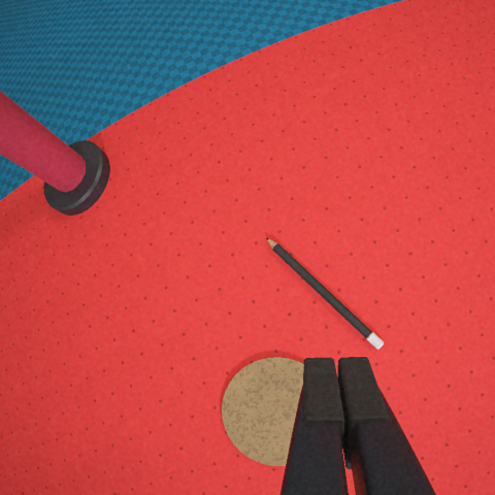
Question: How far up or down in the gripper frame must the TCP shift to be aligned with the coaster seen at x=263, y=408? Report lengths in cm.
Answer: Down by 13.3 cm.

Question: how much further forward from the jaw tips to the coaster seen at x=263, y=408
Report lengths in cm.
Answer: About 17.7 cm.

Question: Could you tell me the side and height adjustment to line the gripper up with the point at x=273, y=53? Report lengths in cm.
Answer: Left by 4.4 cm, up by 21.6 cm.

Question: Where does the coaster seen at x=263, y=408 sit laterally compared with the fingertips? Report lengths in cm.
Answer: Left by 4.3 cm.

